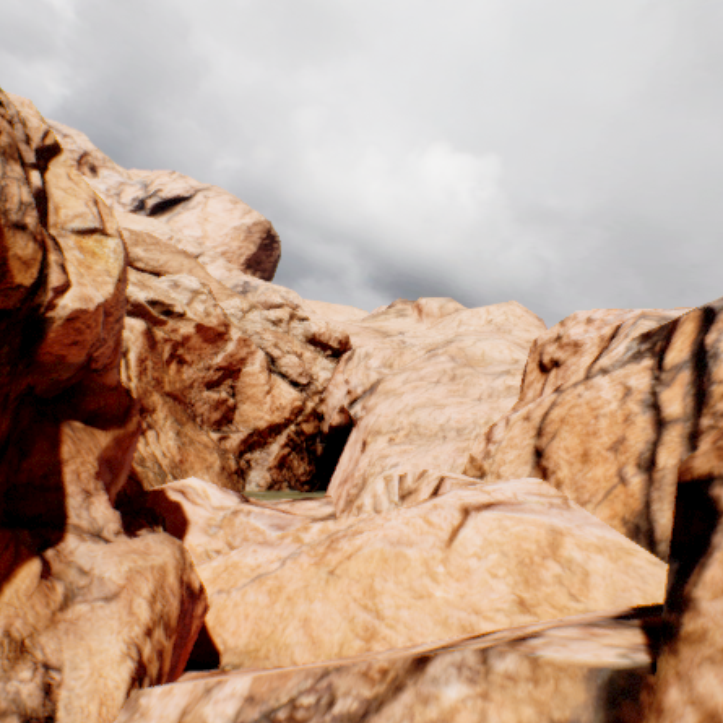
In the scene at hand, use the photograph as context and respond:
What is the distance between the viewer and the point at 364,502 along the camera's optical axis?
712 inches

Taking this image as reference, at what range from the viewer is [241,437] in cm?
2923

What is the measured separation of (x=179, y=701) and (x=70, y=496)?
440cm

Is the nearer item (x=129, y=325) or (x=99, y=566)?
(x=99, y=566)

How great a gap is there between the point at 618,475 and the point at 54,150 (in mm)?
15348

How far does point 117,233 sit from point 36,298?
4225mm

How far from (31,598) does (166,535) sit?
103 inches

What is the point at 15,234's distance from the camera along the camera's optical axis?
917 centimetres

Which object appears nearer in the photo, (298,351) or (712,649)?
(712,649)

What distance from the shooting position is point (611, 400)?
13.5m

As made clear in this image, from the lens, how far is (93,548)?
928 cm

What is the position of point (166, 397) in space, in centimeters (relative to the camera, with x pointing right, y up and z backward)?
(-861, -145, -2510)

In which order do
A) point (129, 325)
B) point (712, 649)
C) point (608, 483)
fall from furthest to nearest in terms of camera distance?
point (129, 325), point (608, 483), point (712, 649)

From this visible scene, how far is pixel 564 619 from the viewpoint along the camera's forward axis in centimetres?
719

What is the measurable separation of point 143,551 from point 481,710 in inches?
266

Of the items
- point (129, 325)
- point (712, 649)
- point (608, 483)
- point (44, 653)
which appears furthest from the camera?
point (129, 325)

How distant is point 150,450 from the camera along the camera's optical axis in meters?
23.3

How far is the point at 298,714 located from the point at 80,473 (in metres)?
6.51

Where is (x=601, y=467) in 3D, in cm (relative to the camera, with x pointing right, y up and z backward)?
(595, -257, -1250)

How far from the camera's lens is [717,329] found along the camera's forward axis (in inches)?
435

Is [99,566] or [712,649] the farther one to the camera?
[99,566]

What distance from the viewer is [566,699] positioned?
455 centimetres

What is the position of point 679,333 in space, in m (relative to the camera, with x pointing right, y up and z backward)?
(8.14, 0.69, -12.38)
